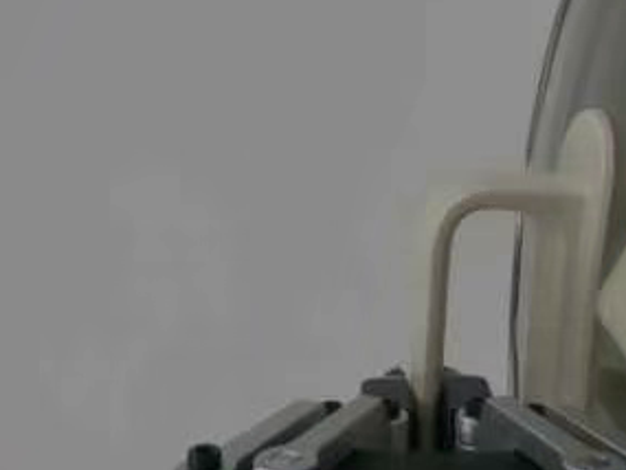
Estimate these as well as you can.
Find the distance between the spot at pixel (484,244) and the camera. (in cm)
=> 50.5 cm
Checking: how far is the spot at pixel (387,273) from my camera right now, in cm?
=> 51.0 cm
What's the depth to the spot at pixel (154,242), in cm?
=> 50.9 cm
